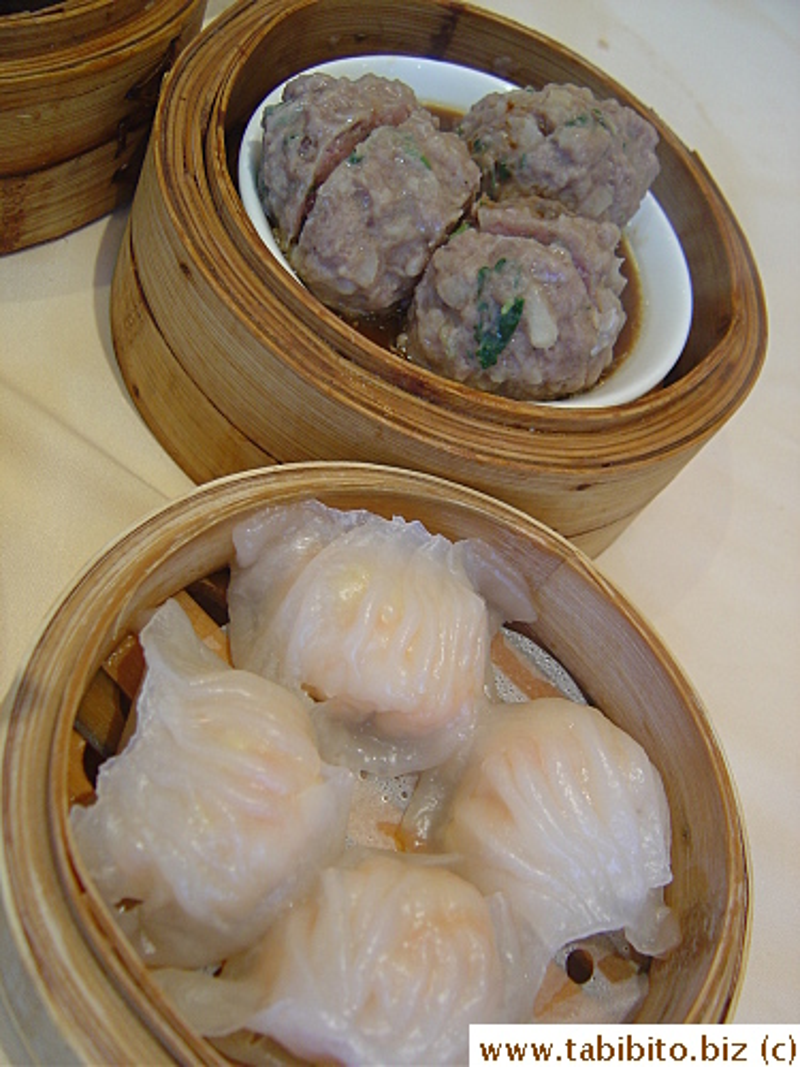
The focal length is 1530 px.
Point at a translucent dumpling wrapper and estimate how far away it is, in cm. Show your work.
Pixel: (208, 805)
Opposite edges: (178, 604), (195, 963)
Span in the image = √((195 - 178)² + (963 - 604)²) = 359 px
Real span ≈ 6.7 cm
Distance from the camera = focal length · real span / span in the image = 1530 · 6.7 / 359 = 28.6 cm
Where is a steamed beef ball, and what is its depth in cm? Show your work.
Pixel: (508, 319)
Opposite edges: (419, 287), (611, 355)
Span in the image = √((611 - 419)² + (355 - 287)²) = 204 px
Real span ≈ 4.6 cm
Distance from the camera = focal length · real span / span in the image = 1530 · 4.6 / 204 = 34.5 cm
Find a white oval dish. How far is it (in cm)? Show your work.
Pixel: (641, 231)
Opposite edges: (278, 86), (688, 333)
Span in the image = √((688 - 278)² + (333 - 86)²) = 479 px
Real span ≈ 12.6 cm
Distance from the camera = focal length · real span / span in the image = 1530 · 12.6 / 479 = 40.2 cm
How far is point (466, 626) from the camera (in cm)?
32.7
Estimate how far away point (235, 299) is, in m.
0.331
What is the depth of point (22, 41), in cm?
34.0
